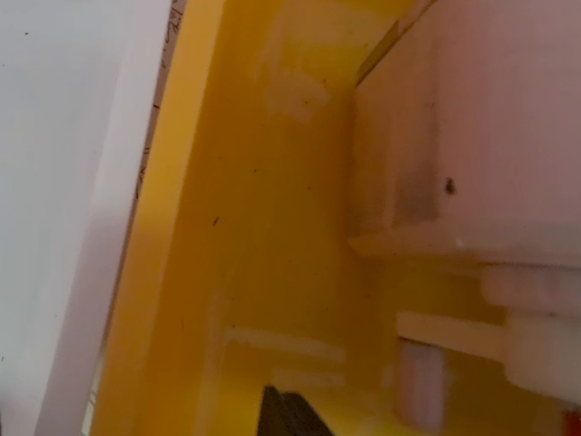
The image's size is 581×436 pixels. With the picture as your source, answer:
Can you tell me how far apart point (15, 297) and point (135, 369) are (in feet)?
0.27

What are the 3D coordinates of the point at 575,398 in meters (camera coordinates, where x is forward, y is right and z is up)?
(0.110, 0.044, -0.027)

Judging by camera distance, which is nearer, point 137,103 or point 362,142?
point 137,103

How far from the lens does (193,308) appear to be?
0.15 m

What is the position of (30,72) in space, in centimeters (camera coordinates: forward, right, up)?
(15.2, -8.7, 4.6)

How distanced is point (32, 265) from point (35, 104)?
51mm

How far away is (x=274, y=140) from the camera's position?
0.557 feet

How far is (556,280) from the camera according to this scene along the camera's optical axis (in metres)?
0.11

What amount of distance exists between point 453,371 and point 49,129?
0.465 feet

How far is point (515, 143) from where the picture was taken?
10.1 centimetres

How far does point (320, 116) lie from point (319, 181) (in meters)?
0.02

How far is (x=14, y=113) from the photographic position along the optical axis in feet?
0.49

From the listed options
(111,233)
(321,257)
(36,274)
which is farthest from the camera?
(321,257)

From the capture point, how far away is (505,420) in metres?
0.18

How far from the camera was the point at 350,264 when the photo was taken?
0.567 ft

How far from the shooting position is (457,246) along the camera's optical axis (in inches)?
4.45

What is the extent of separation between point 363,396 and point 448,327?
41mm

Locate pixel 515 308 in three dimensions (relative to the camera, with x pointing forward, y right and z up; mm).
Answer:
(113, 38, -14)

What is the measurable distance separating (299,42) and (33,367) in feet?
0.43

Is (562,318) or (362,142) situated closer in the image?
(562,318)

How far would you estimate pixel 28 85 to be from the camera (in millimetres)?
151

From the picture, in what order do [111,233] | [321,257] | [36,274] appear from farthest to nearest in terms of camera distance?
[321,257], [36,274], [111,233]

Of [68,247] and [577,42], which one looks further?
[68,247]
